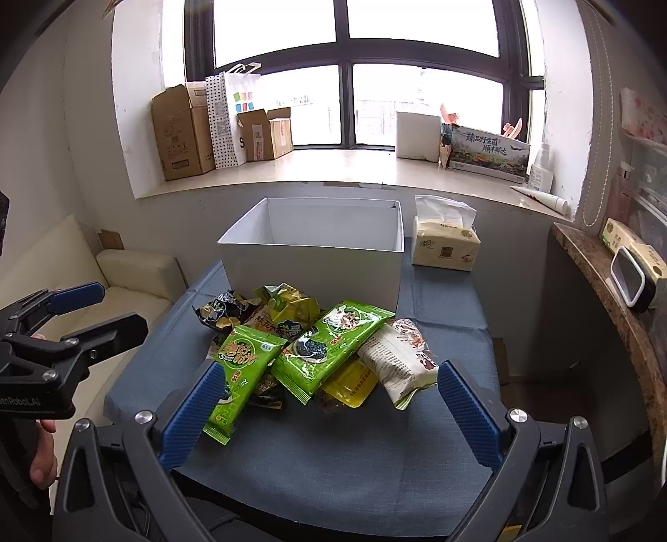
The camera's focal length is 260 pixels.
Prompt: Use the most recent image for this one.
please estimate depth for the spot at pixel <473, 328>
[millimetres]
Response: Approx. 366 mm

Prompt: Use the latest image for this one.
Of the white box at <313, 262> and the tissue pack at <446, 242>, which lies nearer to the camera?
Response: The white box

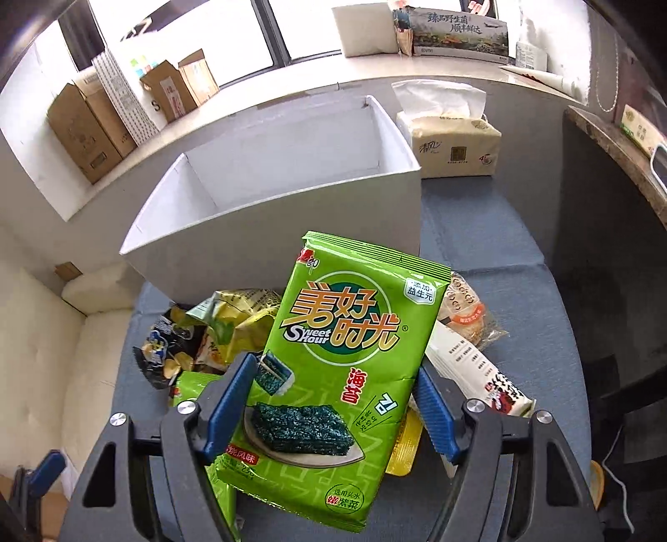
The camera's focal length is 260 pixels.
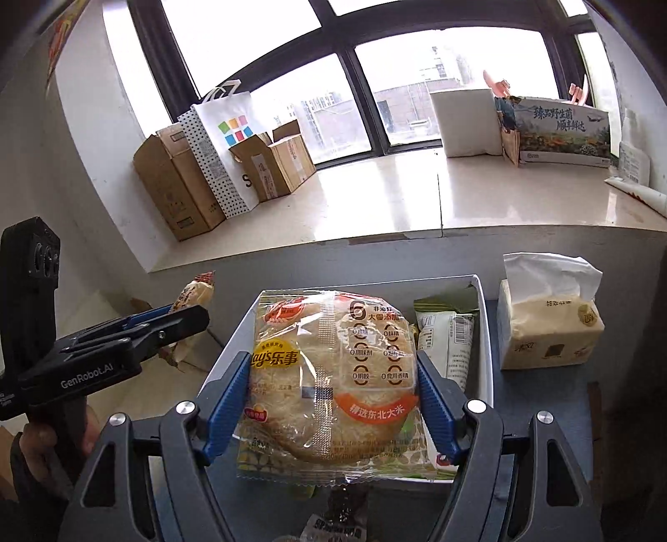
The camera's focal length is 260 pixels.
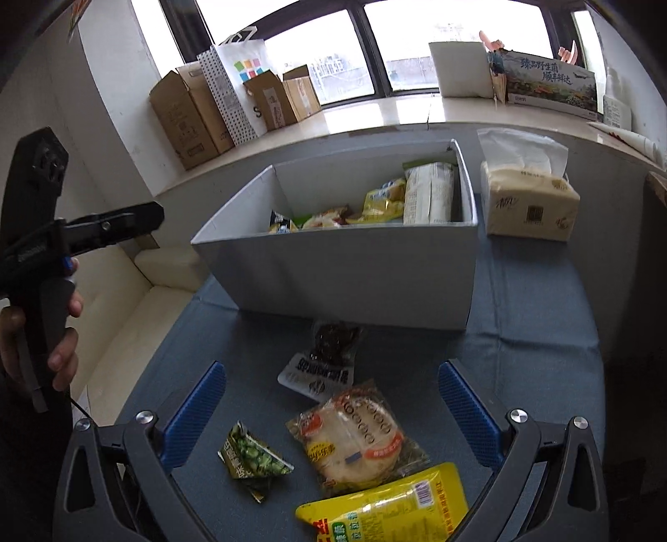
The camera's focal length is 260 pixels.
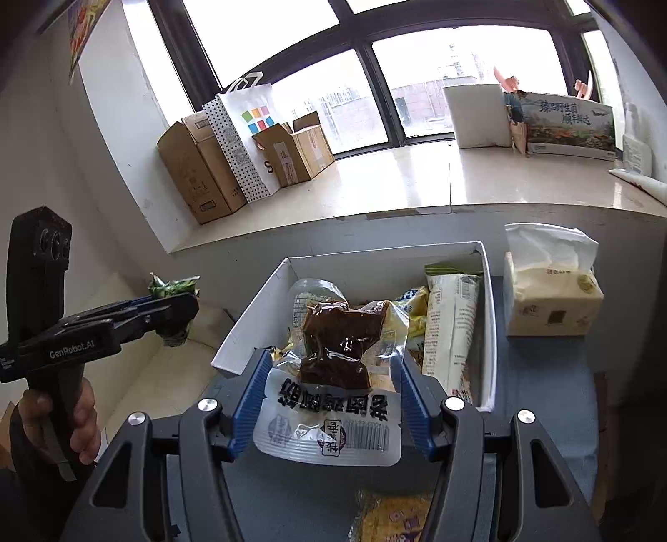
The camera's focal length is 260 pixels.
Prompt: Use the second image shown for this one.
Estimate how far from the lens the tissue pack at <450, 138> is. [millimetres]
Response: Approx. 259 mm

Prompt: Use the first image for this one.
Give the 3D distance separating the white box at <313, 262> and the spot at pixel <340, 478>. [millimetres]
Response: Approx. 281 mm

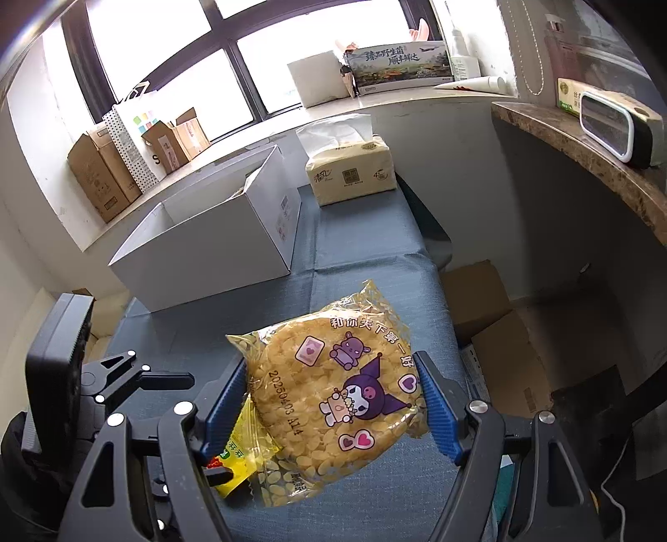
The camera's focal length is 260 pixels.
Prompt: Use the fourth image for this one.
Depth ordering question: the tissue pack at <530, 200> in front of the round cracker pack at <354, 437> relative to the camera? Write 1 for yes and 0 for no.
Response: 0

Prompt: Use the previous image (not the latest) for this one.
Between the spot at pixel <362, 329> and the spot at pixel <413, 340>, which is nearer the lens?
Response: The spot at pixel <362, 329>

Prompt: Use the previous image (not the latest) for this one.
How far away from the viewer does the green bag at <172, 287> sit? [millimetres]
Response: Approx. 162 mm

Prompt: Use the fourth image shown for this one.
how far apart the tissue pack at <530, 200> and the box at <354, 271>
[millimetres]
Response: Approx. 242 mm

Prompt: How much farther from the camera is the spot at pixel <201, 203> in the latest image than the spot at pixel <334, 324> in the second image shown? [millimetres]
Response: 334 mm

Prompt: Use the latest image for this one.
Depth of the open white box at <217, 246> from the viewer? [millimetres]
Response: Approx. 283 mm

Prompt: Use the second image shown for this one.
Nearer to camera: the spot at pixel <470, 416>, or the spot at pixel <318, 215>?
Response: The spot at pixel <470, 416>

